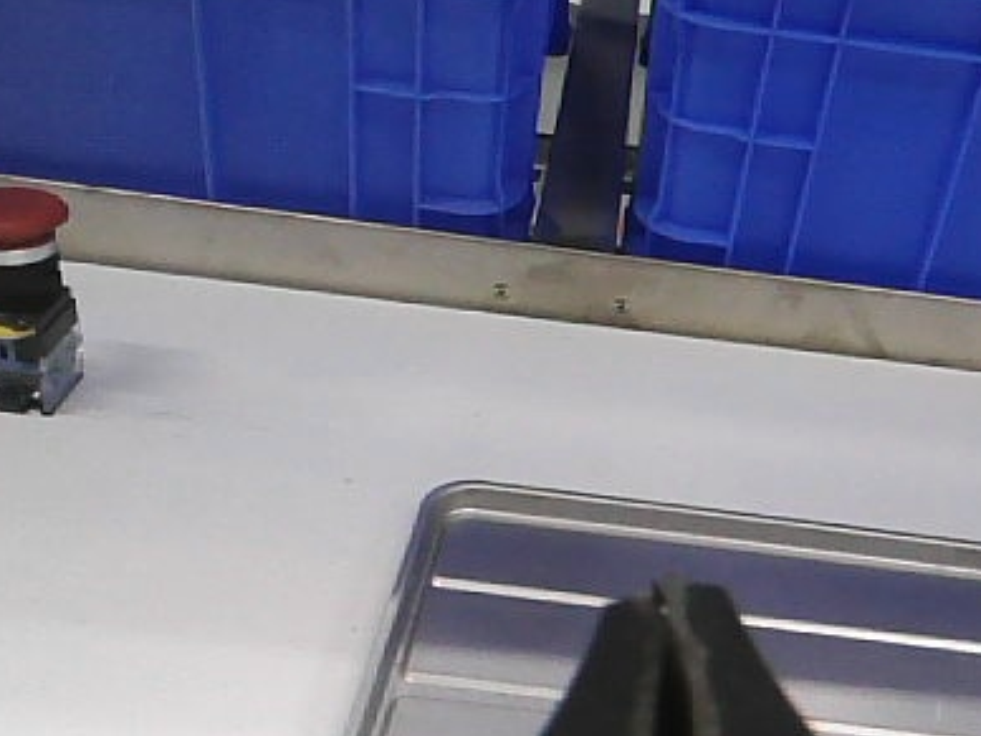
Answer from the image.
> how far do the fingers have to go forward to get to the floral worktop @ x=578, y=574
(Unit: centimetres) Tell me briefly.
This photo doesn't show any floral worktop.
